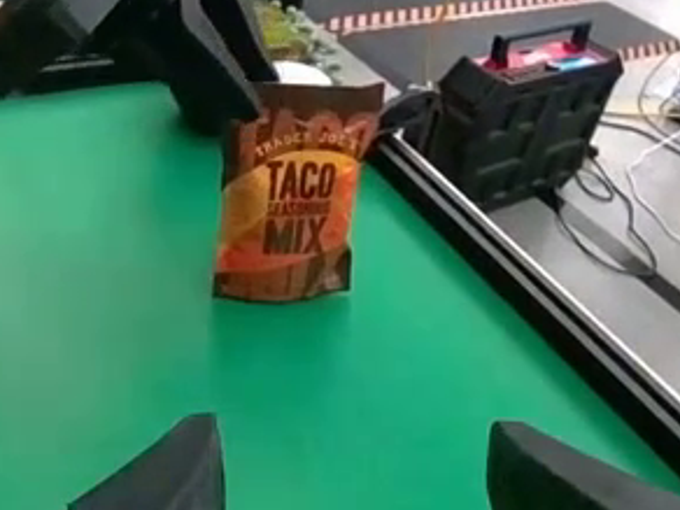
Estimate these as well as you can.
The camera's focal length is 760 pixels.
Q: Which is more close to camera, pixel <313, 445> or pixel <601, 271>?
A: Pixel <313, 445>
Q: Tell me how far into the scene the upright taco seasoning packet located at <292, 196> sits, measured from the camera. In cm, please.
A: About 37.7 cm
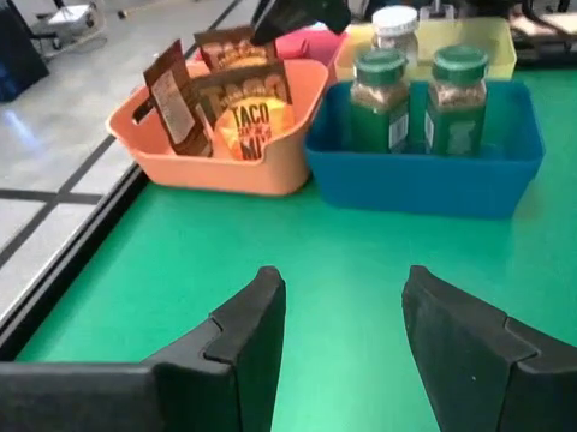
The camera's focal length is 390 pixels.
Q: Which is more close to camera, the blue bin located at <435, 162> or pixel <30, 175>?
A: The blue bin located at <435, 162>
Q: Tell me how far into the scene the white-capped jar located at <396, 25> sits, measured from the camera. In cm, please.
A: About 38.8 cm
